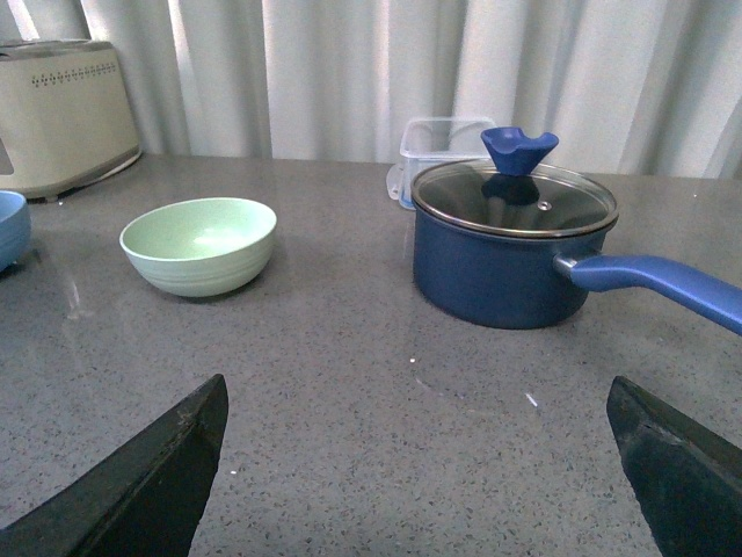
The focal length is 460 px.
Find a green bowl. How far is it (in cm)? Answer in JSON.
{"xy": [191, 232], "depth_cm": 46.9}
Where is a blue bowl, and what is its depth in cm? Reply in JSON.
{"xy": [14, 208], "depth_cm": 47.4}
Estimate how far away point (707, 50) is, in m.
0.650
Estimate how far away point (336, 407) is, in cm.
30.3
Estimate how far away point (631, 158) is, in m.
0.732
